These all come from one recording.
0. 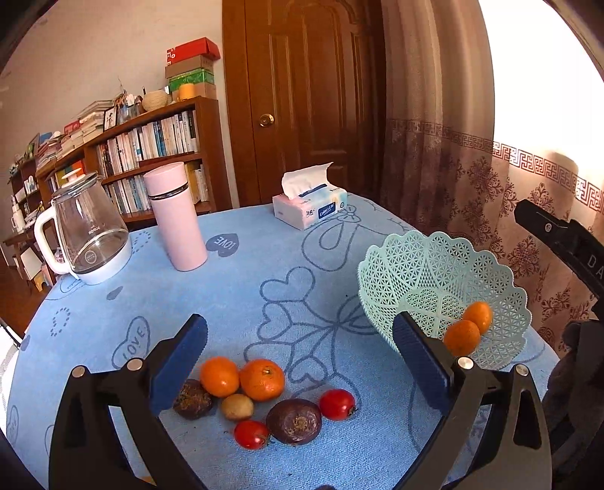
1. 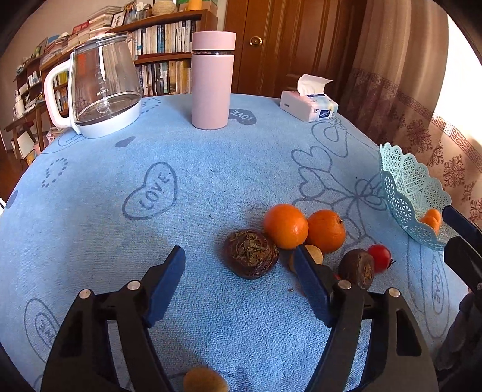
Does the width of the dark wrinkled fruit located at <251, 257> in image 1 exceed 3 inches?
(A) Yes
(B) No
(B) No
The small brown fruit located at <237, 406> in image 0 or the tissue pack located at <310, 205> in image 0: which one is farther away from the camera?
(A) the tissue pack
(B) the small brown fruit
(A) the tissue pack
